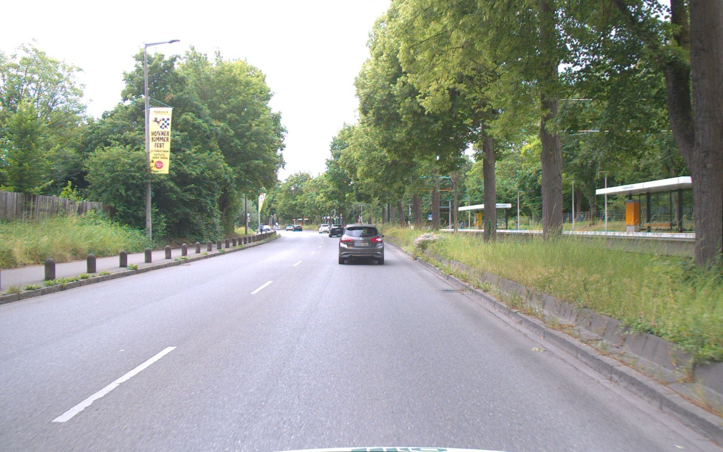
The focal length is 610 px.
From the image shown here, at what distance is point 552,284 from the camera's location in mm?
10121

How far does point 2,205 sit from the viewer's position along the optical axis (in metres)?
23.3

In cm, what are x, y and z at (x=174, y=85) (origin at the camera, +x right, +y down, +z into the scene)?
(-1290, -873, 4065)

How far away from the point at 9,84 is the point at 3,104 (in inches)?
59.8

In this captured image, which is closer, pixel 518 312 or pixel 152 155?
pixel 518 312

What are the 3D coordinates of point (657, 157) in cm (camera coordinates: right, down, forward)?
(549, -118, 1151)

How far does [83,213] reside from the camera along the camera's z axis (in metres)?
29.9

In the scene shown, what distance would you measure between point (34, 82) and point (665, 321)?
38790 mm

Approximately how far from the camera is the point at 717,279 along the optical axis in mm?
7941

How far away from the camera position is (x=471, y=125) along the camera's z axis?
23.5 m

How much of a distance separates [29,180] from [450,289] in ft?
64.0

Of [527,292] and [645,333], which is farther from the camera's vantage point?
[527,292]

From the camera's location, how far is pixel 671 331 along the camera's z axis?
6266 mm

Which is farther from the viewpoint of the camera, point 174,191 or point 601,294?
point 174,191

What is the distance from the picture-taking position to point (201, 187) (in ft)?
129

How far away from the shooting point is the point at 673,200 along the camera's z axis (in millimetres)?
41055

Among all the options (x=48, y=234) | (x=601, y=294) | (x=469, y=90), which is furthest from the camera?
(x=48, y=234)

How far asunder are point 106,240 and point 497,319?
71.9 ft

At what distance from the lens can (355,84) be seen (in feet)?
73.4

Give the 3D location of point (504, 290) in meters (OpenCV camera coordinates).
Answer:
(2.61, 1.24, 11.55)

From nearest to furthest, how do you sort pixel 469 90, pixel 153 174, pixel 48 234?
1. pixel 469 90
2. pixel 48 234
3. pixel 153 174

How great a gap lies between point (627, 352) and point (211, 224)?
140 ft

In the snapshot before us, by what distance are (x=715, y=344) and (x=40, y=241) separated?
22.2 meters
